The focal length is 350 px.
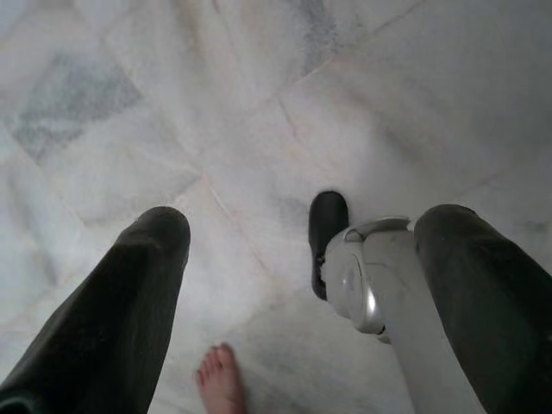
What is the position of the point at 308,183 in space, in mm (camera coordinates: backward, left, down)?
(-607, -51, -40)

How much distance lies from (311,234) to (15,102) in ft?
1.904

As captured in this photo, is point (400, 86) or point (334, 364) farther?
point (334, 364)

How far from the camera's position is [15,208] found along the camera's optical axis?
25.64 inches

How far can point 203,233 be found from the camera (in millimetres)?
628

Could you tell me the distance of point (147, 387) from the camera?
70 mm

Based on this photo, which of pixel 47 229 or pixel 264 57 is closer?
pixel 264 57

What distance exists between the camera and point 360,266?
28.8 centimetres

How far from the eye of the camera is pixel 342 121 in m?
0.591

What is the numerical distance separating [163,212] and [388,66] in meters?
0.575

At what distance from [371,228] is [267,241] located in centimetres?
31.0

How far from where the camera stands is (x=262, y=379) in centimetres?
64.8

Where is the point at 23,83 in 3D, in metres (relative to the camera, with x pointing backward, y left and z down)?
(-0.624, 0.455, -0.220)

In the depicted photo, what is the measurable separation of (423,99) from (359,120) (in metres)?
0.110

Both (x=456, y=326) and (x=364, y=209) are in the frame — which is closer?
(x=456, y=326)

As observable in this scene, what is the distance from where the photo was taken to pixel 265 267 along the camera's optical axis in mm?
627

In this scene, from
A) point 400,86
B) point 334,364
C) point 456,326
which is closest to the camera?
point 456,326

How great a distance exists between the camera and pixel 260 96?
0.596 m

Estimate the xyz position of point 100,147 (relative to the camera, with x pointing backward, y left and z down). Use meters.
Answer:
(-0.626, 0.319, -0.105)

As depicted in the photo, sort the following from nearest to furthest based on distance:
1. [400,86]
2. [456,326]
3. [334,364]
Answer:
[456,326] → [400,86] → [334,364]

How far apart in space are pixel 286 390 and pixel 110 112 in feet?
1.948

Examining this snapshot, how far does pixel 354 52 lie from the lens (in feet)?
1.895

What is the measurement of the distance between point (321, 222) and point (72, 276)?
0.475 metres
